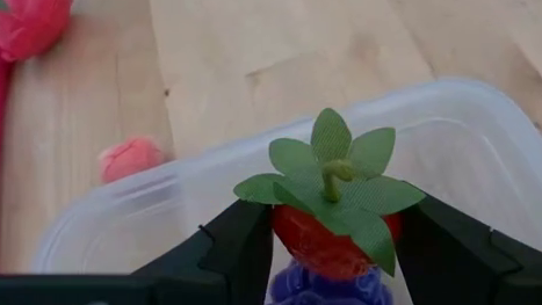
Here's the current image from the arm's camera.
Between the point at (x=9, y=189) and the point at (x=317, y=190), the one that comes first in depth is the point at (x=317, y=190).
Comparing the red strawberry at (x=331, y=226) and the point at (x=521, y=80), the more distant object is the point at (x=521, y=80).
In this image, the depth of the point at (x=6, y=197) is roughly twenty-one centimetres.
